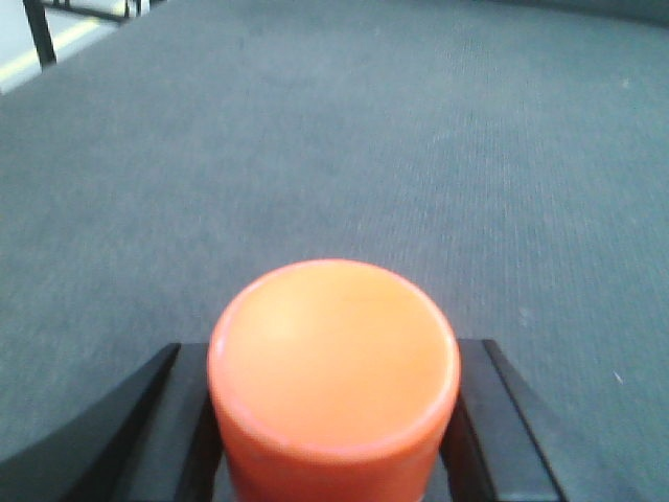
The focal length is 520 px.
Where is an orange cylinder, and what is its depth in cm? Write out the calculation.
Location: (332, 365)
Endpoints: (209, 380), (458, 380)
Size in the image = 458 - 209 = 249 px
True size: about 4.2 cm
Depth = focal length * true size / size in the image = 520 * 4.2 / 249 = 8.8 cm
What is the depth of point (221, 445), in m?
0.098
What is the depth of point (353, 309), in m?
0.099
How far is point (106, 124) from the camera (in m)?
0.273
